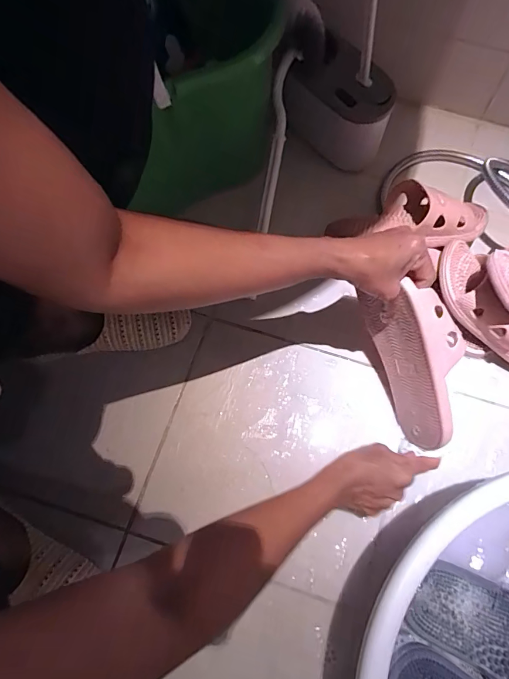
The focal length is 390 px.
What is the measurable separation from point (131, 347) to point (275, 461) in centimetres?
24.2

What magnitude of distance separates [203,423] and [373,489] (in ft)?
0.767

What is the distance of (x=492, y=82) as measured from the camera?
0.590 meters

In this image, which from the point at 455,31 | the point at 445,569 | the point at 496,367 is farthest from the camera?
the point at 455,31

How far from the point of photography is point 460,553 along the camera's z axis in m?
0.402

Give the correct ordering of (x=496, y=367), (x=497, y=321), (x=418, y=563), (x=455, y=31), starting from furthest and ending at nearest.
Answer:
(x=455, y=31), (x=496, y=367), (x=497, y=321), (x=418, y=563)

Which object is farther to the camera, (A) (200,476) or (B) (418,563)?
(A) (200,476)

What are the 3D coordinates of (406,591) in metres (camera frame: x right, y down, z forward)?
(0.134, 0.224, 0.308)

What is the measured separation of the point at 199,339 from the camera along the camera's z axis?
562mm

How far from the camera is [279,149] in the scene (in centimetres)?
57.0

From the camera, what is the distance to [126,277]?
0.305m

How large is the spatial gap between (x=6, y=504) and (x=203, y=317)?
334 millimetres

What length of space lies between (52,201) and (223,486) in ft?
1.210

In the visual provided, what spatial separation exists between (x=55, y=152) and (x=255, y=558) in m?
0.312

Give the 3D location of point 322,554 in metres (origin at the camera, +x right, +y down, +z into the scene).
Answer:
(0.084, 0.268, 0.444)

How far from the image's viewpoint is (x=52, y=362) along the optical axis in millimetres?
532

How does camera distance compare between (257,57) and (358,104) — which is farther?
(358,104)

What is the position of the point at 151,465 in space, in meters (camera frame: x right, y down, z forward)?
(-0.132, 0.169, 0.503)

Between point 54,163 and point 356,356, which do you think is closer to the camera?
point 54,163

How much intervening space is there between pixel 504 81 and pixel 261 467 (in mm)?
655

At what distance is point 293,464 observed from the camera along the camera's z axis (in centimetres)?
48.6

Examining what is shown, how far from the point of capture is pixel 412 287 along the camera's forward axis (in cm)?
40.3

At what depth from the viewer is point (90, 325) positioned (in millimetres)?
503
